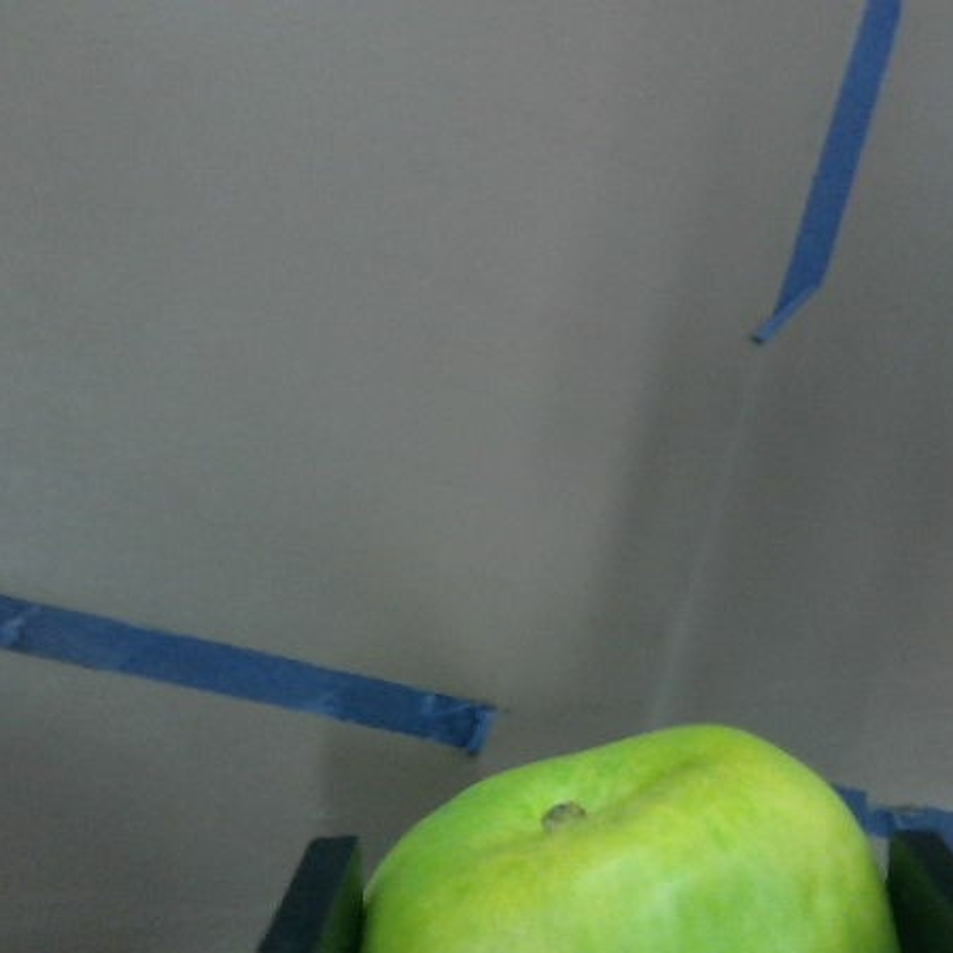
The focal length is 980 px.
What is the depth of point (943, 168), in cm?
23.5
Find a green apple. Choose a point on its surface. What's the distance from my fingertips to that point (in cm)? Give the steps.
Where the fingertips would meet: at (619, 866), depth ~ 16.0 cm
Green apple: at (680, 871), depth ~ 12.4 cm
Ahead = object depth - fingertip depth = 12.4 - 16.0 = -3.6 cm
Right of the fingertips ~ 0.5 cm
Down from the fingertips ~ -1.2 cm
Straight-line distance = sqrt(ahead**2 + right**2 + down**2) = sqrt((-3.6)**2 + 0.5**2 + (-1.2)**2) = 3.8 cm
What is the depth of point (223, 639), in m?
0.196
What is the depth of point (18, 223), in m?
0.185
